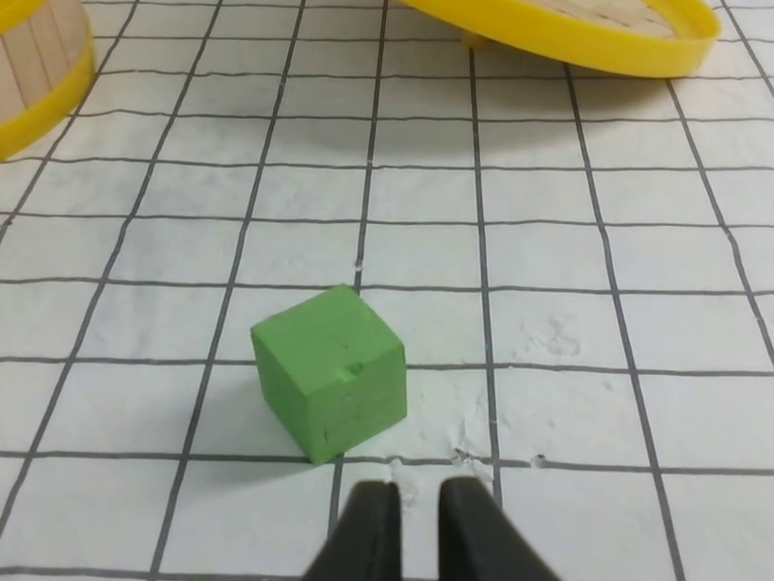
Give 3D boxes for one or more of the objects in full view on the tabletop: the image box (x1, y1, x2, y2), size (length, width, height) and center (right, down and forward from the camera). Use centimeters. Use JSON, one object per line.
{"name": "green cube", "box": [251, 285, 407, 465], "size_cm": [3.6, 3.4, 3.7], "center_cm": [-1.8, 2.9, 26.5]}

